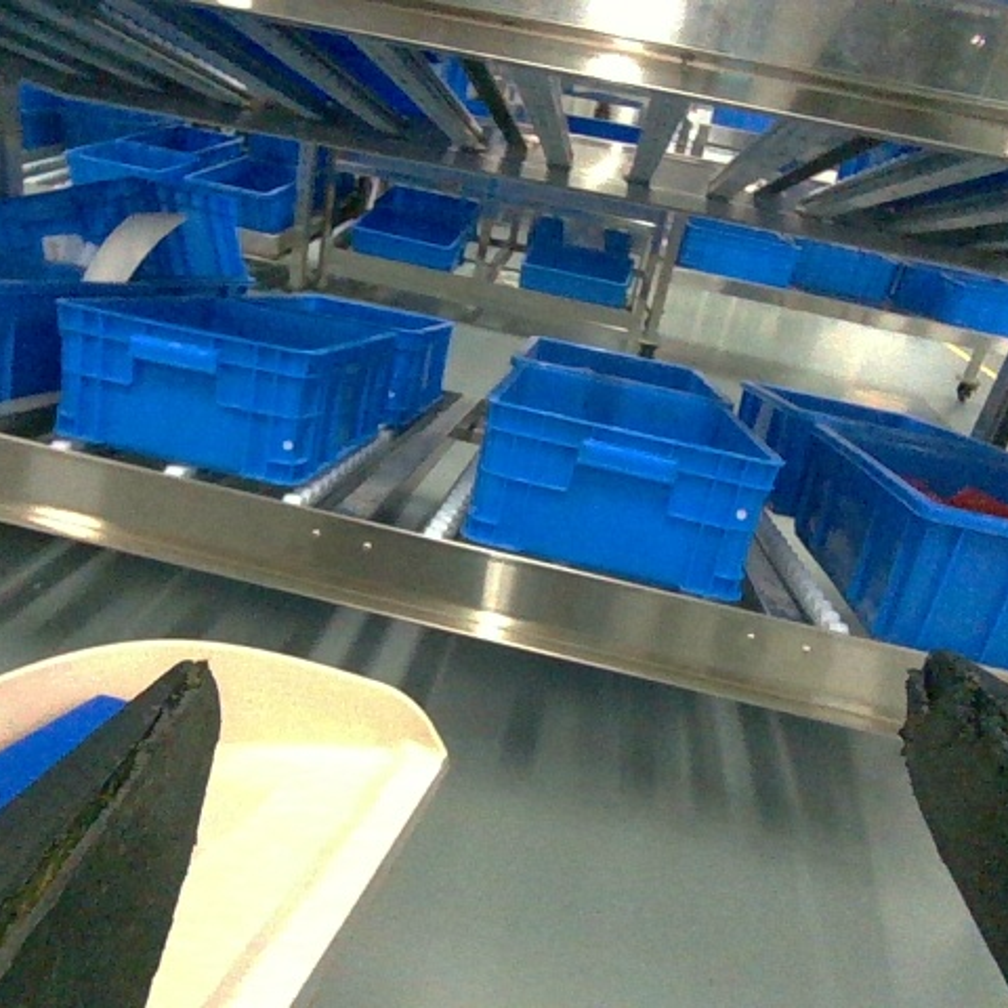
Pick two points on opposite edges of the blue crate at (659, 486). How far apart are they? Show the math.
True size ≈ 30.6 cm
Endpoints: (484, 445), (760, 510)
Apparent size = √((760 − 484)² + (510 − 445)²) = 284 px
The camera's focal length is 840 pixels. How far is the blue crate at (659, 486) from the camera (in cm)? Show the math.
Distance from the camera = focal length × true size ÷ apparent size = 840 × 30.6 ÷ 284 = 90.5 cm
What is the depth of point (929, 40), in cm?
66.0
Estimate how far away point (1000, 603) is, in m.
0.90
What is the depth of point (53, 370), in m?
1.13
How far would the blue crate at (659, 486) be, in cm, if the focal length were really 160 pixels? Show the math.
Distance from the camera = focal length × true size ÷ apparent size = 160 × 30.6 ÷ 284 = 17.2 cm
